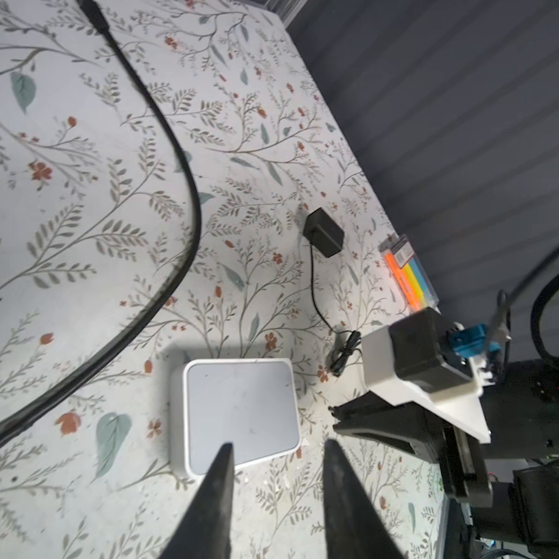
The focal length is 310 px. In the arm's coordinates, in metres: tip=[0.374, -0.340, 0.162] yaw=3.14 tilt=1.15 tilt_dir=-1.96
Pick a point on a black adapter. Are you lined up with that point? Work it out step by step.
Black adapter: pixel (323, 231)
Spot straight below the gripper: (121, 472)
Error right in the image ≈ 0.170 m
Error up in the image ≈ 0.238 m
Image right, in the arm's axes = (cos(yaw), sin(yaw)) = (cos(3.14), sin(3.14)) = (-1.000, 0.002)
Image up, in the arm's axes = (-sin(yaw), cos(yaw)) = (-0.002, -1.000)
Move = error right × image right + error up × image up = 0.170 × (-1.000, 0.002) + 0.238 × (-0.002, -1.000) = (-0.170, -0.238) m
New position = tip + move = (0.374, -0.340) + (-0.170, -0.238) = (0.204, -0.578) m
Length of the move = √((-0.170)² + (-0.238)²) = 0.292 m
Lined up (within 0.02 m)? 0.292 ≥ 0.02, so no
